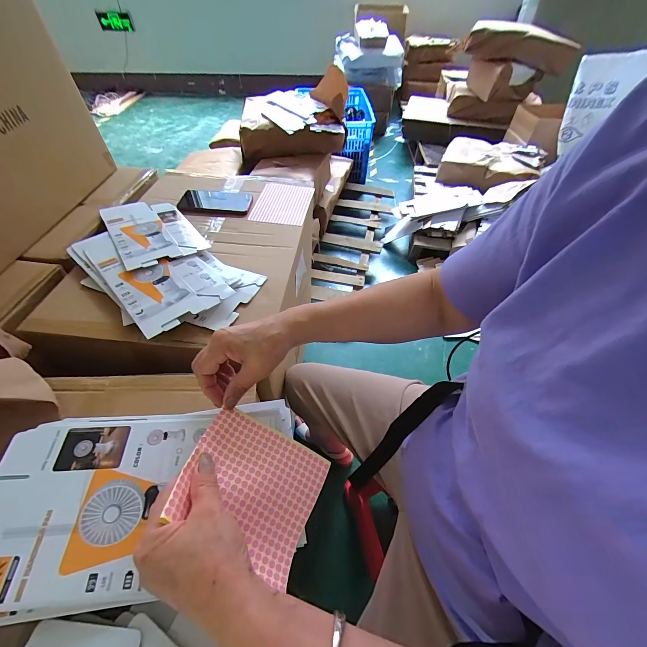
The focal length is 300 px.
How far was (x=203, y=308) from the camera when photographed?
1.519 feet

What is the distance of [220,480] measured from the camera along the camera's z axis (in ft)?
0.890

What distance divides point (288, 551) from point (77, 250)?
0.624 metres

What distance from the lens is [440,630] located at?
291 millimetres

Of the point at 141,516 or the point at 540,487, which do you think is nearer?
the point at 540,487

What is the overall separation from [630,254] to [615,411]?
83 millimetres

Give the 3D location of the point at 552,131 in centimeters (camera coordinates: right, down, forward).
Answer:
(144.4, -121.3, 198.1)

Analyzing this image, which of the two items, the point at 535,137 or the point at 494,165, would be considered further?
the point at 535,137

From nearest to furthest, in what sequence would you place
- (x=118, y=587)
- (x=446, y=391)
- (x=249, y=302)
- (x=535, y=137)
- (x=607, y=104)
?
(x=118, y=587), (x=446, y=391), (x=249, y=302), (x=607, y=104), (x=535, y=137)

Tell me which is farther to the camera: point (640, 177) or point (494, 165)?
point (494, 165)

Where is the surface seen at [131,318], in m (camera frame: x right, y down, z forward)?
(-0.294, -0.008, 0.452)

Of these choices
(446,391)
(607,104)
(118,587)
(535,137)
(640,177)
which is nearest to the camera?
(640,177)

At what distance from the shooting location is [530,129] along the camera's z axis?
2.073 metres

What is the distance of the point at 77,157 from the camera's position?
2.536 ft

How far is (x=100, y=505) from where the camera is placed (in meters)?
0.268

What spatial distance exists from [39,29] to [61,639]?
921mm

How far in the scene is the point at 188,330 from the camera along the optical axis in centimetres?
46.5

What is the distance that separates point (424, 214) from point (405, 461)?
1.527 meters

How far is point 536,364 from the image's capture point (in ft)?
0.651

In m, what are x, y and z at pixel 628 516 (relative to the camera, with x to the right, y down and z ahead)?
(0.135, 0.086, 0.136)

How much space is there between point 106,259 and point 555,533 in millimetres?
678

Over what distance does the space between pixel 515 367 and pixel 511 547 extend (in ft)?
0.392

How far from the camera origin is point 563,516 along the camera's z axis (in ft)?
0.519
